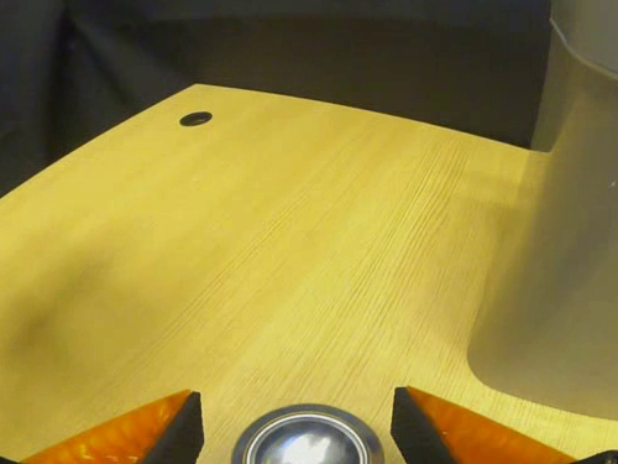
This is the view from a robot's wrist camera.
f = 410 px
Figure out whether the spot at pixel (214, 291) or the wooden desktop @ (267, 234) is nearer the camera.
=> spot at pixel (214, 291)
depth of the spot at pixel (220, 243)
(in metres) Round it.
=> 0.38
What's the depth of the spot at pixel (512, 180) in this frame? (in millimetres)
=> 433
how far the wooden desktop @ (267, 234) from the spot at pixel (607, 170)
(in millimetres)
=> 310
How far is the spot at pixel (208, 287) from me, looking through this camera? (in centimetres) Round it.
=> 34
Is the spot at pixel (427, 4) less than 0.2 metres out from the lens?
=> No.
